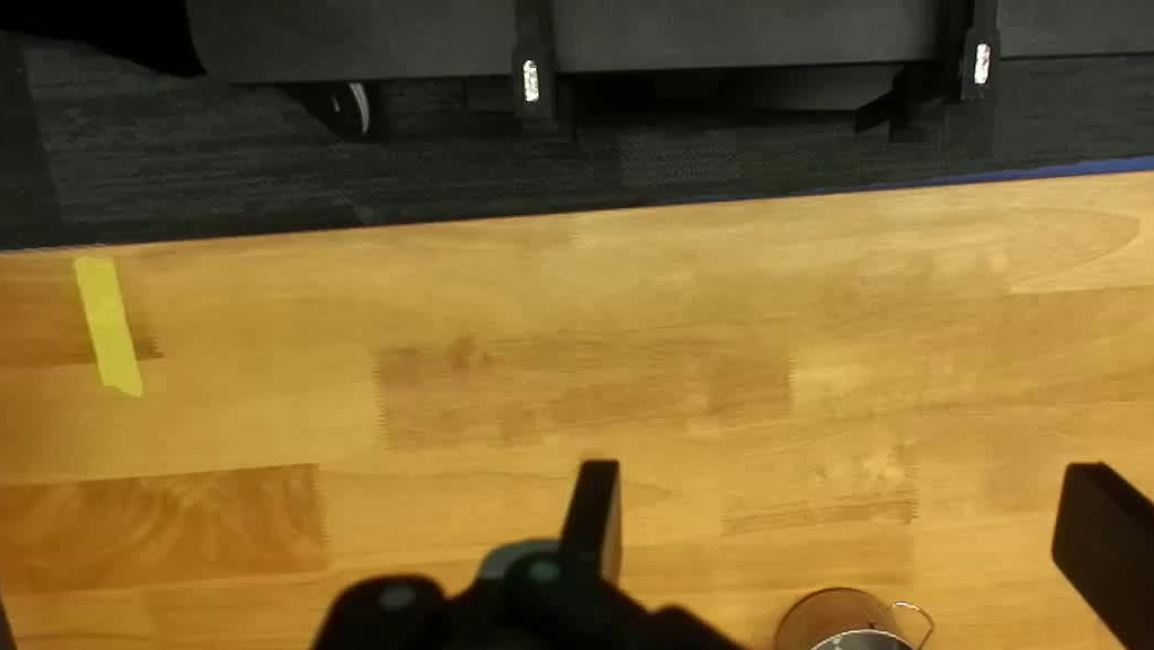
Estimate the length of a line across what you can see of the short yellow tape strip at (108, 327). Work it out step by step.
Real span ≈ 8.8 cm
Edge pixels: (91, 256), (124, 393)
Span in pixels = √((124 − 91)² + (393 − 256)²) = 141 px
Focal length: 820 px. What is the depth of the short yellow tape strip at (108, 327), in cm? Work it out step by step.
Depth = focal length × real span / span in pixels = 820 × 8.8 / 141 = 51.2 cm
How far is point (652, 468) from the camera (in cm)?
54.8
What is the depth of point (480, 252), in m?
0.514
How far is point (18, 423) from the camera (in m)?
0.536
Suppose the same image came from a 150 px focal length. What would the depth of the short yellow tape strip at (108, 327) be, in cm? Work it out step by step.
Depth = focal length × real span / span in pixels = 150 × 8.8 / 141 = 9.4 cm
